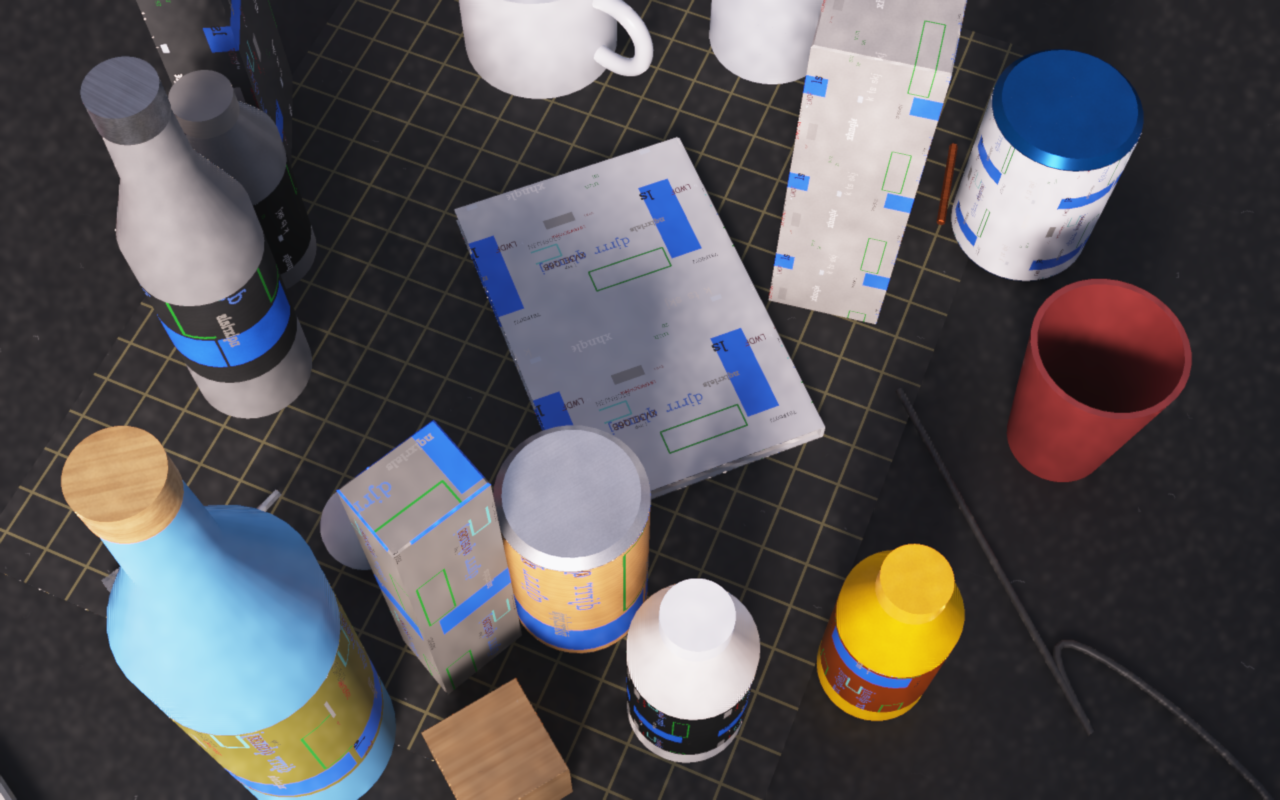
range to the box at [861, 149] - 66.3 cm
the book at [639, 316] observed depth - 77.9 cm
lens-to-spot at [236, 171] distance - 70.9 cm
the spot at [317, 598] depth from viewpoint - 52.3 cm
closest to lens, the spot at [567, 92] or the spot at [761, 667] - the spot at [761, 667]
